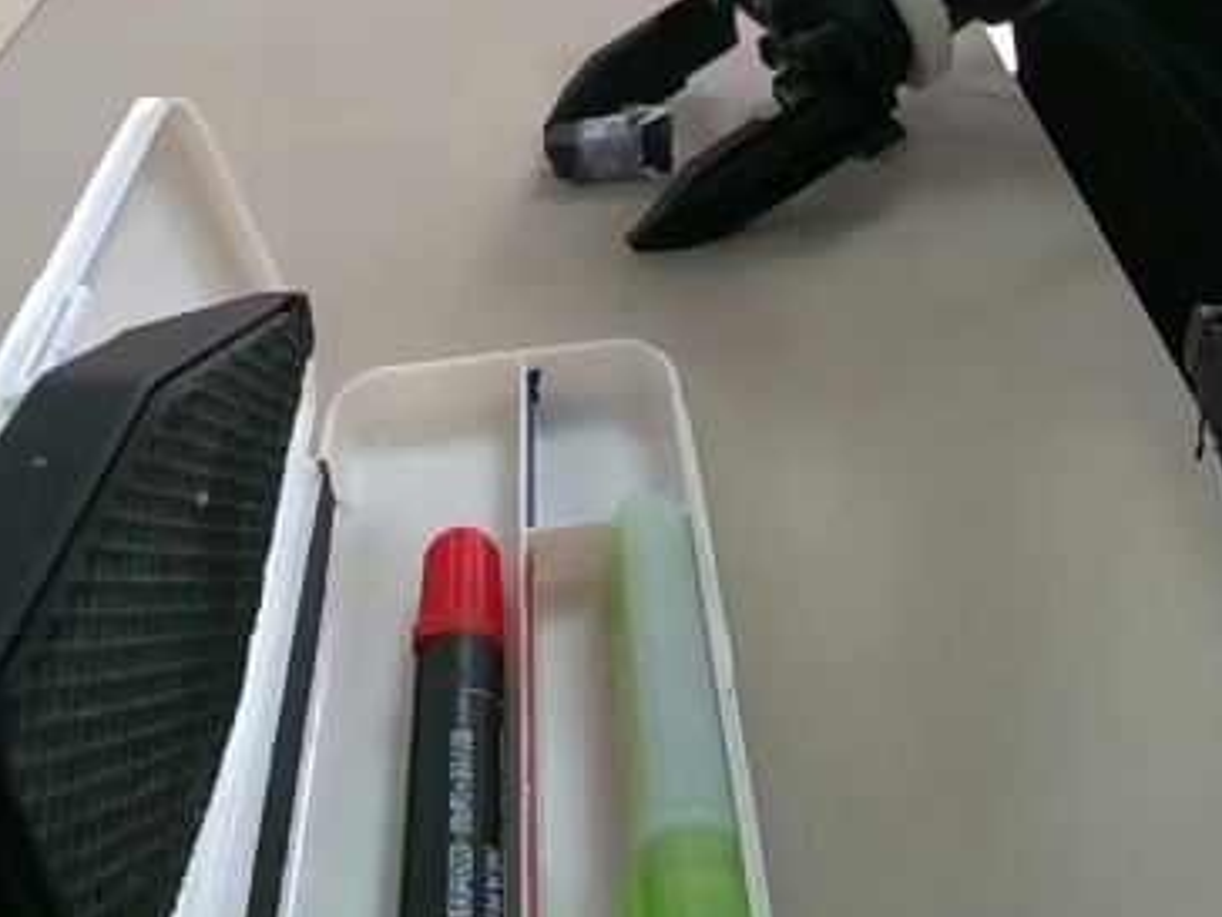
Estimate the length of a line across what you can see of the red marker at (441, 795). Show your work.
Real size ≈ 1.7 cm
Edges: (407, 795), (501, 797)
Apparent size = √((501 − 407)² + (797 − 795)²) = 94 px
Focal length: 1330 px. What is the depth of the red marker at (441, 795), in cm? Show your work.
Distance from the camera = focal length × real size / apparent size = 1330 × 1.7 / 94 = 24.1 cm
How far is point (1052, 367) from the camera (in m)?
0.352
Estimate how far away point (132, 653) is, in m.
0.069
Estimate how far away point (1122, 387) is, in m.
0.344
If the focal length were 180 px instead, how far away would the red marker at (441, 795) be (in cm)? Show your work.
Distance from the camera = focal length × real size / apparent size = 180 × 1.7 / 94 = 3.3 cm
